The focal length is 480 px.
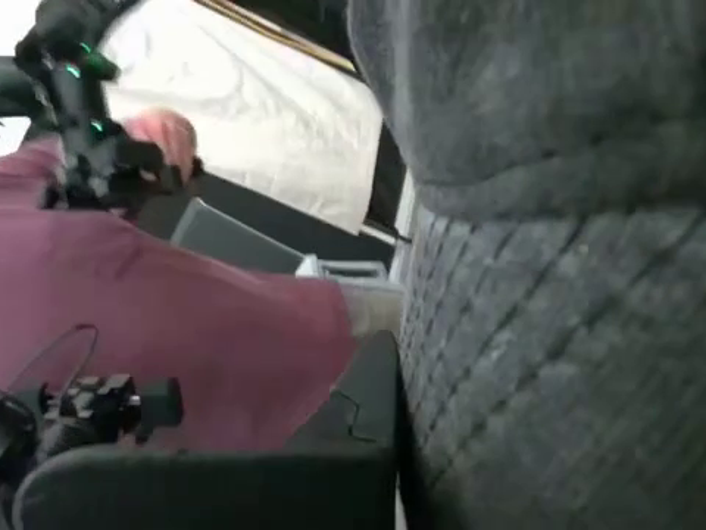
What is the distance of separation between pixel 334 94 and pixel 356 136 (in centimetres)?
24.3

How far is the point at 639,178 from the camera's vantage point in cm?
4.9

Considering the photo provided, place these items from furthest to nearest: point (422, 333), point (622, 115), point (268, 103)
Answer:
point (268, 103), point (422, 333), point (622, 115)

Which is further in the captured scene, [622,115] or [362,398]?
[362,398]

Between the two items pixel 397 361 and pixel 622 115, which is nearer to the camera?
pixel 622 115

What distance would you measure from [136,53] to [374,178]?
1.190 m

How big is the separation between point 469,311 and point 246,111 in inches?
89.07

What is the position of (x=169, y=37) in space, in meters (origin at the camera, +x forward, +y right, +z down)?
(2.100, -0.816, -1.013)

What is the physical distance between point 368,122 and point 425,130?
2.495m

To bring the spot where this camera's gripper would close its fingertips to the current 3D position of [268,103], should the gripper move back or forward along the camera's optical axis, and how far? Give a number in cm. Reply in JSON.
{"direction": "forward", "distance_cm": 210.9}

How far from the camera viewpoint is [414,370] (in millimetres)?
72

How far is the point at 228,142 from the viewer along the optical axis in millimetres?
2061

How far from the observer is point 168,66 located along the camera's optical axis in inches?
80.83

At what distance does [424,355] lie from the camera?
0.228 feet

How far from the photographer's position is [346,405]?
6.8 cm

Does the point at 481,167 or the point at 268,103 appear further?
the point at 268,103

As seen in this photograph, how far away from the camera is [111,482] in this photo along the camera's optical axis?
0.034 m

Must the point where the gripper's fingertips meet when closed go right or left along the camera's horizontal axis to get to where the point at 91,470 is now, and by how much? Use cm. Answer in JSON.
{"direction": "left", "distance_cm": 3.0}

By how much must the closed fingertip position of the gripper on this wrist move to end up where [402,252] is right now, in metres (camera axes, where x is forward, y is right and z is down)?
(2.207, 0.231, -0.080)

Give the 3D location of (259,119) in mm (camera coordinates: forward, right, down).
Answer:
(2169, -428, -664)

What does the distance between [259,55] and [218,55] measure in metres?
0.203

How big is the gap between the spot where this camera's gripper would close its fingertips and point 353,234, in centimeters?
212.1

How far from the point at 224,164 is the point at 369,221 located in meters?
0.721

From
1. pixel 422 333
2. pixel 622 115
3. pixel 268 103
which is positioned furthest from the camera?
pixel 268 103

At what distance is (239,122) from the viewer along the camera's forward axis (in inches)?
83.21

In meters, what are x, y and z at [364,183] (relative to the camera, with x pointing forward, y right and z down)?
(2.321, 0.055, -0.399)

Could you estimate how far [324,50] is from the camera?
2.431 metres
